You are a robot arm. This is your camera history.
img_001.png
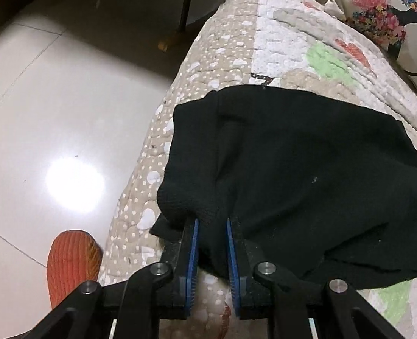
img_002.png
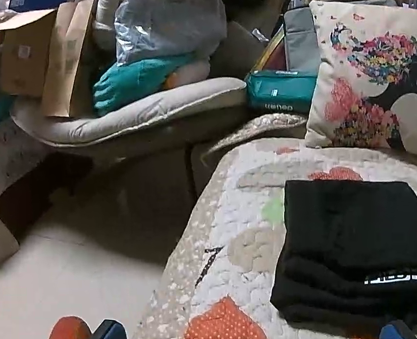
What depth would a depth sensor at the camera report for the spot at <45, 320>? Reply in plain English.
It's roughly 26.3 inches from the lens.
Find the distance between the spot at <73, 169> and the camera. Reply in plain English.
Estimated at 47.2 inches.
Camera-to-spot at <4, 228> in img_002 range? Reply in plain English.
36.6 inches.
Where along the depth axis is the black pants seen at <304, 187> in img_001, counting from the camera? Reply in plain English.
Roughly 6.3 inches.
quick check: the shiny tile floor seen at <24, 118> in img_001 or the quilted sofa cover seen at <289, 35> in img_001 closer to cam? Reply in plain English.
The quilted sofa cover is closer to the camera.
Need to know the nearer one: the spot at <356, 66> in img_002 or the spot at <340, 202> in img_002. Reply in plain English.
Pretty sure it's the spot at <340, 202> in img_002.
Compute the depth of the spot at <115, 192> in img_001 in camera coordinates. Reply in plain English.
18.8 inches, roughly.
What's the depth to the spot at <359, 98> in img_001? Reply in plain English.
Approximately 10.3 inches.
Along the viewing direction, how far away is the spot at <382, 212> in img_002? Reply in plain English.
Its depth is about 11.7 inches.
